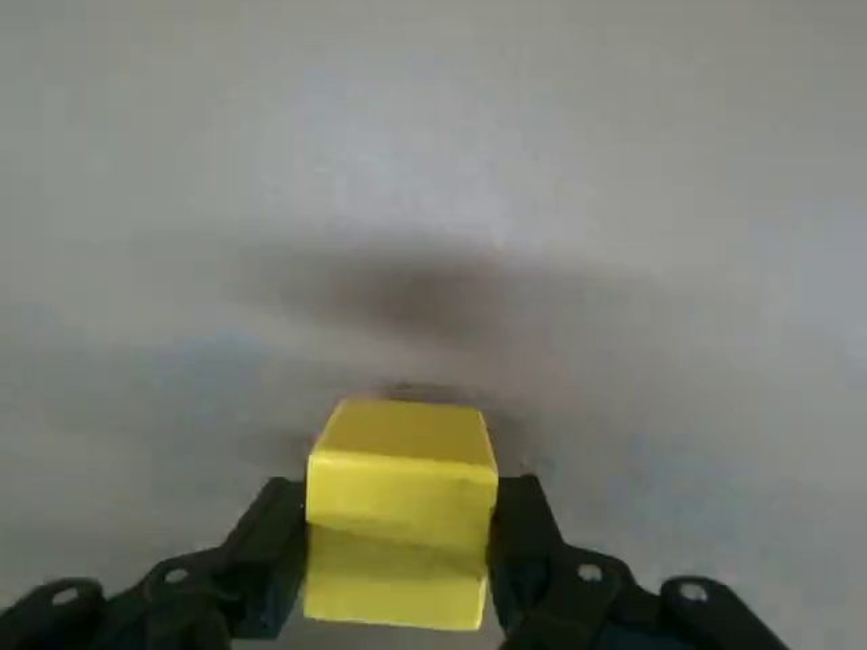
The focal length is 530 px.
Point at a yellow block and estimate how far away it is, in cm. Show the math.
Position in the image: (401, 473)
Edges: (306, 506), (489, 520)
Span in the image = sqrt((489 - 306)^2 + (520 - 506)^2) = 184 px
True span ≈ 4.3 cm
Depth = focal length * true span / span in the image = 530 * 4.3 / 184 = 12.4 cm
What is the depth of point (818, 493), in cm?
24.4
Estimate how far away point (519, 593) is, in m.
0.102
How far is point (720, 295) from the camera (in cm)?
22.6
